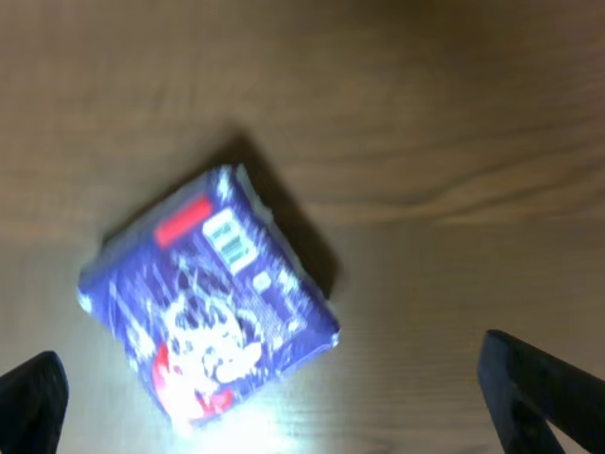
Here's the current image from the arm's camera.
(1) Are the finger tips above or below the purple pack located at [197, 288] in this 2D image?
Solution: The finger tips appear below the purple pack located at [197, 288] in the 2D image.
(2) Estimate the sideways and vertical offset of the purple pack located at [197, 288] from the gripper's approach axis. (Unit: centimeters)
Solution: It's 3.7 centimeters left and 6.1 centimeters down.
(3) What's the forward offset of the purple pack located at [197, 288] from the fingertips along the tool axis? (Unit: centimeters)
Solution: 13.0 centimeters.
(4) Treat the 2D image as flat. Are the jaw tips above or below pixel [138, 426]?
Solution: The jaw tips appear above pixel [138, 426] in the 2D image.
